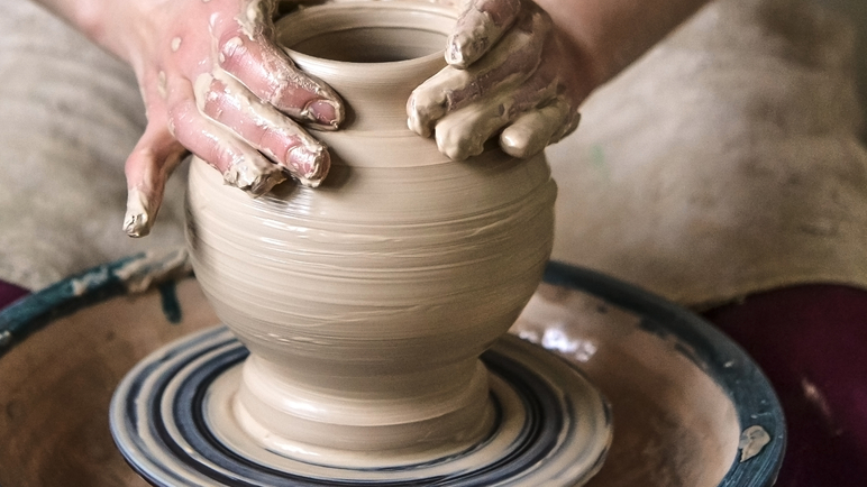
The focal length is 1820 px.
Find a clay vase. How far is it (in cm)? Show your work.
Pixel: (373, 262)
Edge pixels: (356, 463), (393, 6)
Size in the image = sqrt((393 - 356)^2 + (463 - 6)^2) = 458 px
Actual size ≈ 22.0 cm
Distance = focal length * actual size / size in the image = 1820 * 22.0 / 458 = 87.4 cm
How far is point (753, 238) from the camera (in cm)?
110.8
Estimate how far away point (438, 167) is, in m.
0.85
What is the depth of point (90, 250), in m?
1.10
